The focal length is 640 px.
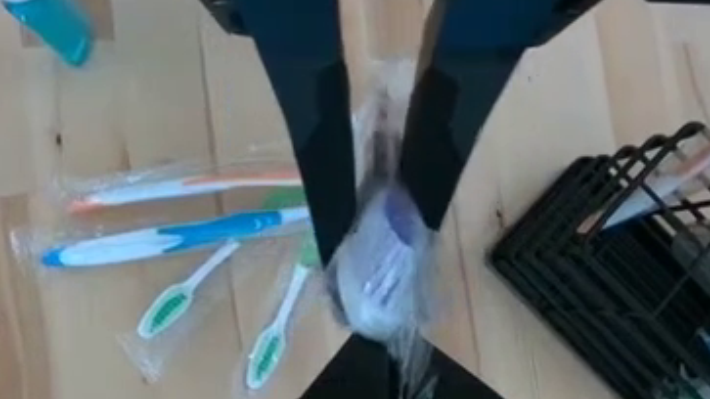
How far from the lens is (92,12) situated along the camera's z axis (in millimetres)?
327

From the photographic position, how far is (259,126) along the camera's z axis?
1.093 feet

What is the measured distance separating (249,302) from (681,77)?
275mm

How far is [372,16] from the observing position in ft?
1.15

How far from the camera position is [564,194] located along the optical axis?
327mm

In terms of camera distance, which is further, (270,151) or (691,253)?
(270,151)

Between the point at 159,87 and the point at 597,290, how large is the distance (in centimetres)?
24.4

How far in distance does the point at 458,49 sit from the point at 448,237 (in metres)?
0.23

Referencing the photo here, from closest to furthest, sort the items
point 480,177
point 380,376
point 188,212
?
point 380,376 → point 188,212 → point 480,177

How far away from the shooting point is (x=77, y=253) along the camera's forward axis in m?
0.30

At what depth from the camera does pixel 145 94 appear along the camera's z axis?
1.069 feet

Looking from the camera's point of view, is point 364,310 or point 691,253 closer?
point 364,310

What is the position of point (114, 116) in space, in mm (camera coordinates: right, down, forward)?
(-123, -42, 322)

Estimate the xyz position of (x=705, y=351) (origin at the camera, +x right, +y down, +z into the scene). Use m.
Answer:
(0.185, 0.080, 0.339)

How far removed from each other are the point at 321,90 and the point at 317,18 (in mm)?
13

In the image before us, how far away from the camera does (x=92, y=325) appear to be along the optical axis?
0.31 meters

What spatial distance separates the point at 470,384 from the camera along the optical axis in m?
0.08

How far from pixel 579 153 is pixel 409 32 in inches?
4.53

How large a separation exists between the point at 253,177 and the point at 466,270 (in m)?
0.12

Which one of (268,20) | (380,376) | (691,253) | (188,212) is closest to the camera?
(380,376)

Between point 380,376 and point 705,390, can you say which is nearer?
point 380,376

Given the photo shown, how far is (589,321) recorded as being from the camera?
329 millimetres

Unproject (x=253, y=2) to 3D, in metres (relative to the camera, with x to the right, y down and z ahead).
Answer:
(-0.018, -0.035, 0.115)
